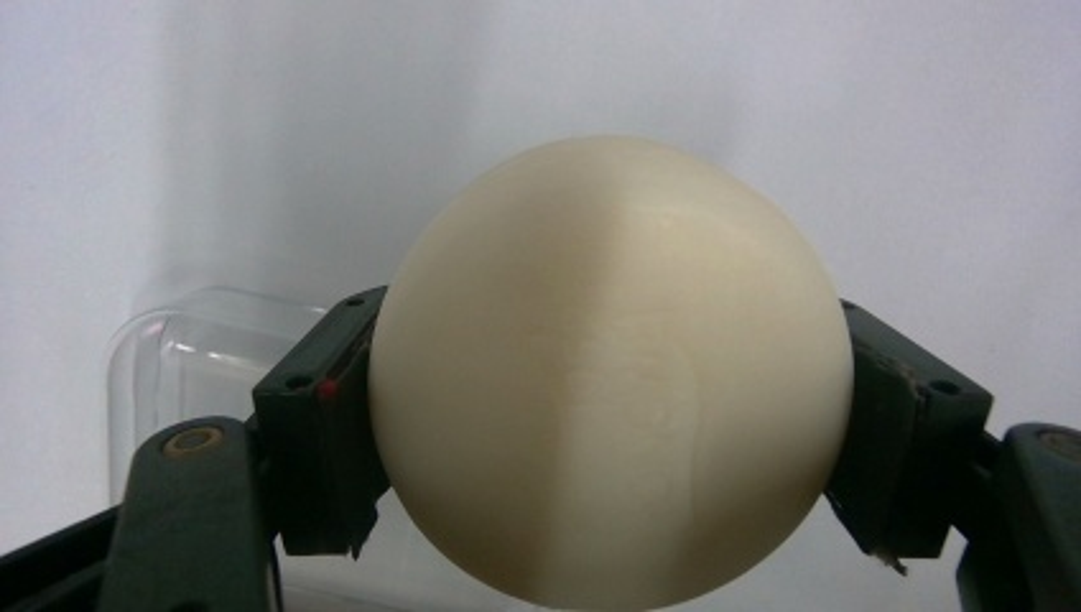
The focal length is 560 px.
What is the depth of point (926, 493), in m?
0.071
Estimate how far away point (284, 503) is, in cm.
7.2
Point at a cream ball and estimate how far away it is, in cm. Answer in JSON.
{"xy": [610, 376], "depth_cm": 7.0}
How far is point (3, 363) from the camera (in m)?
0.167
